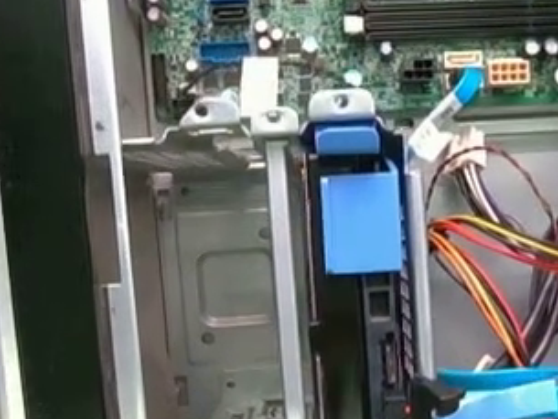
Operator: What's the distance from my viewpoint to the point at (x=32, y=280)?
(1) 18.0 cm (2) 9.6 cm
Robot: 1
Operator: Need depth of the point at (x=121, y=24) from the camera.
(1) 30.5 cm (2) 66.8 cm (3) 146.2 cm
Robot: 1
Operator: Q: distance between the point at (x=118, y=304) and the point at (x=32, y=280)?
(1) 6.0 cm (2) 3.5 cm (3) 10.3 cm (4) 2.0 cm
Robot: 4
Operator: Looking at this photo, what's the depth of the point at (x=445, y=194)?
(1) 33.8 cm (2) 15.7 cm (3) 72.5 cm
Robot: 1
